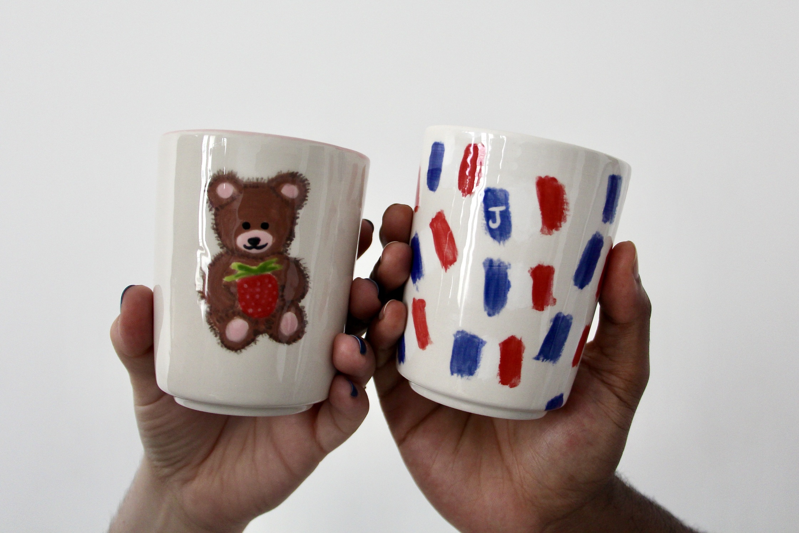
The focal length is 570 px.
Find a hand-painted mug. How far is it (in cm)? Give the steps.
Position in the image: (505, 268)
Opposite edges: (479, 411), (529, 136)
Span in pixels = √((529 - 479)² + (411 - 136)²) = 280 px
True span ≈ 10.7 cm
Depth = focal length · true span / span in pixels = 570 · 10.7 / 280 = 21.8 cm
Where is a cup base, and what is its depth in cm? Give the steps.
Position in the image: (477, 407)
Opposite edges: (411, 387), (541, 416)
Span in pixels = √((541 - 411)² + (416 - 387)²) = 133 px
True span ≈ 5.3 cm
Depth = focal length · true span / span in pixels = 570 · 5.3 / 133 = 22.7 cm
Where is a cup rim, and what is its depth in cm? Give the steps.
Position in the image: (262, 134)
Opposite edges: (161, 134), (367, 158)
Span in pixels = √((367 - 161)² + (158 - 134)²) = 207 px
True span ≈ 7.4 cm
Depth = focal length · true span / span in pixels = 570 · 7.4 / 207 = 20.4 cm
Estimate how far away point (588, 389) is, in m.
0.272
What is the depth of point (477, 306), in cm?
21.6
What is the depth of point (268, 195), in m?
0.204
